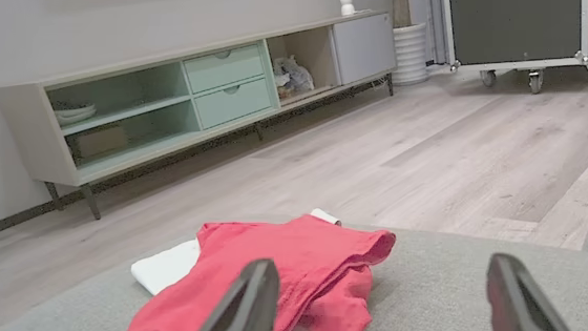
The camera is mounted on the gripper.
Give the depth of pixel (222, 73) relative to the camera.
approx. 232.1 cm
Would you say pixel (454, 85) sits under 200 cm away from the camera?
no
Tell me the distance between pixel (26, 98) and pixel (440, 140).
approx. 148.2 cm
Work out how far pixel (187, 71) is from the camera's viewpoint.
approx. 221.2 cm
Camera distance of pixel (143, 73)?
approx. 237.2 cm
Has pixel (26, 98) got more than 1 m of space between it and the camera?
yes
